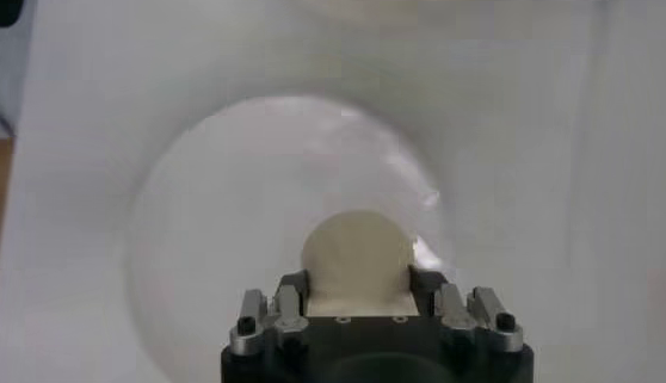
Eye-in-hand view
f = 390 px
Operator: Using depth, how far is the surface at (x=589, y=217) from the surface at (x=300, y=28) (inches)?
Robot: Just about 16.4 in.
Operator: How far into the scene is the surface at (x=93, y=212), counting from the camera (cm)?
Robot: I'd say 35.6 cm.
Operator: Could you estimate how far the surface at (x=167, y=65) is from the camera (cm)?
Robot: Looks like 36.5 cm.
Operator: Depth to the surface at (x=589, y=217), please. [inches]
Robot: Its depth is about 19.1 in.
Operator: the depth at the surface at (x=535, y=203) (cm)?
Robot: I'd say 46.9 cm.
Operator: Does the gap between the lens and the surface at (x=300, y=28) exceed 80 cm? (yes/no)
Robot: no
